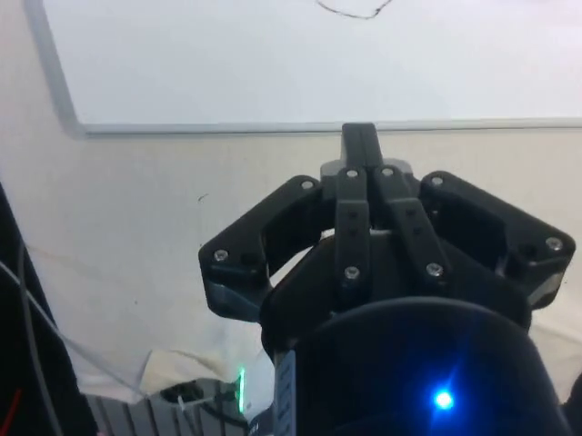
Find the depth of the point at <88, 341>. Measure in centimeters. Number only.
80.1
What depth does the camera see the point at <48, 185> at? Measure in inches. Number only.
24.2
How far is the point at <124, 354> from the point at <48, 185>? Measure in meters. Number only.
0.315
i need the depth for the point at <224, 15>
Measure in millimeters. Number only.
492
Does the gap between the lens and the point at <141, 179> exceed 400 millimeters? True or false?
True.
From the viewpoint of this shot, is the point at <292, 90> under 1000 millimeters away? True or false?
True.
